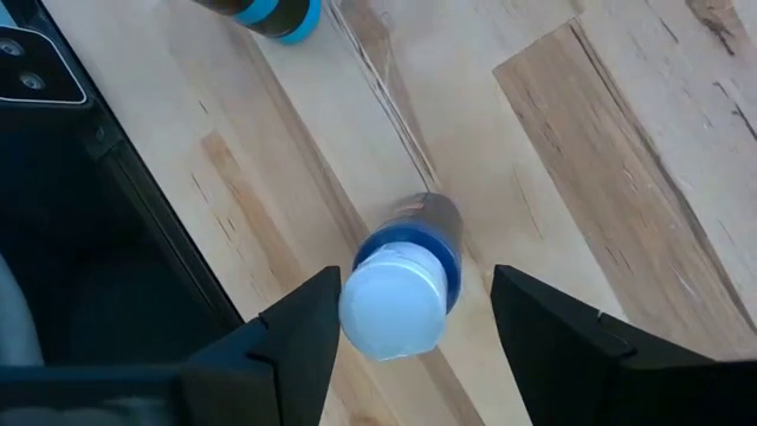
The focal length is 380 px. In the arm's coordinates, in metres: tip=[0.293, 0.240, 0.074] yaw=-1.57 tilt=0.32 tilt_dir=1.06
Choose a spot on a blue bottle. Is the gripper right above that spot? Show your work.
Blue bottle: pixel (398, 278)
Spot straight below the gripper: (421, 279)
Gap right in the picture ≈ -0.002 m
Gap up in the picture ≈ 0.007 m
Picture right, in the arm's axes = (cos(yaw), sin(yaw)) = (cos(-1.57), sin(-1.57)) = (0.001, -1.000)
Picture up, in the arm's axes = (-sin(yaw), cos(yaw)) = (1.000, 0.001)
Move = gap right * picture right + gap up * picture up = -0.002 * (0.001, -1.000) + 0.007 * (1.000, 0.001) = (0.007, 0.002) m
Target = tip + move = (0.293, 0.240) + (0.007, 0.002) = (0.300, 0.242) m
Length of the move = sqrt(0.007^2 + 0.002^2) = 0.007 m
Lined up (within 0.02 m)? 0.007 < 0.02, so yes
